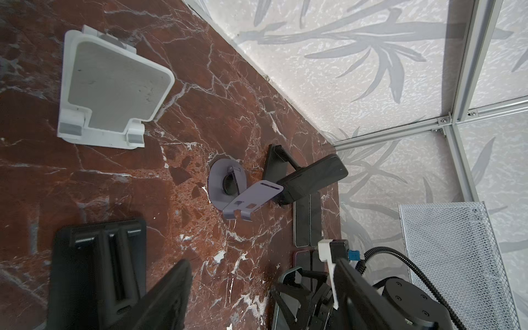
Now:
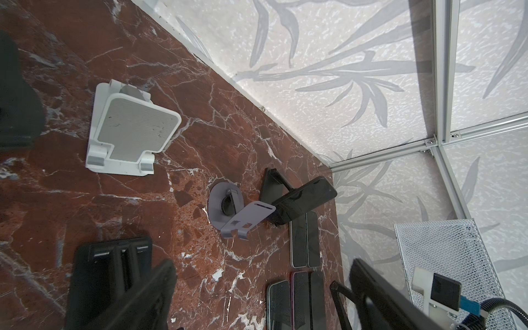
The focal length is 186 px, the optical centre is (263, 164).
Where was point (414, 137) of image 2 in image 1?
[426, 115]
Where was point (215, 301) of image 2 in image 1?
[217, 283]
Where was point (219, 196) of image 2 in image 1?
[220, 174]
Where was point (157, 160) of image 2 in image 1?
[148, 131]
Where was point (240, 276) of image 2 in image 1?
[243, 257]
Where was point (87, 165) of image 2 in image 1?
[60, 134]
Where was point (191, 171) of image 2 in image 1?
[189, 145]
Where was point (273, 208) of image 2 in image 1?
[280, 188]
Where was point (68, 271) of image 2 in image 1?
[46, 258]
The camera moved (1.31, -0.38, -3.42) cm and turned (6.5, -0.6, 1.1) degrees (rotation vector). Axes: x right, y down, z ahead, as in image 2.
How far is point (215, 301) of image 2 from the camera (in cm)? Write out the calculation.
In image 1: (217, 283)
Lens distortion: small, but non-square pixels can throw off triangulation
Depth by eye ≈ 28.8 cm
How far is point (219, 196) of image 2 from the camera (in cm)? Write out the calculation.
In image 1: (220, 174)
Lens distortion: small
Without the rotation = (220, 174) rotated by (-6.5, 0.6, -1.1) degrees = (222, 196)
Parallax in x = 222 − 219 = 3 px, too small to triangulate
Depth by eye ≈ 33.8 cm
